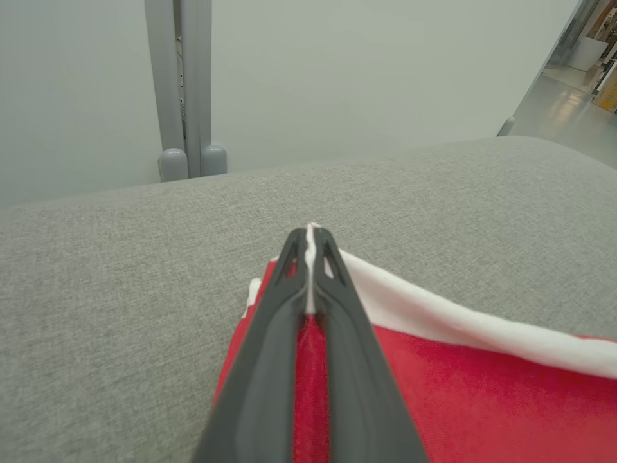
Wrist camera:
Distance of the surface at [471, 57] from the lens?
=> Approximately 70.5 cm
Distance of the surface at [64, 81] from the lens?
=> Approximately 35.0 cm
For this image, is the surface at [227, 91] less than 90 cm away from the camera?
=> Yes
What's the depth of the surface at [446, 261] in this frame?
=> Approximately 19.2 cm
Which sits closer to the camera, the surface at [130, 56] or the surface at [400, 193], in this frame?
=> The surface at [400, 193]
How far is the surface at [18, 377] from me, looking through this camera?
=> Approximately 10.5 cm
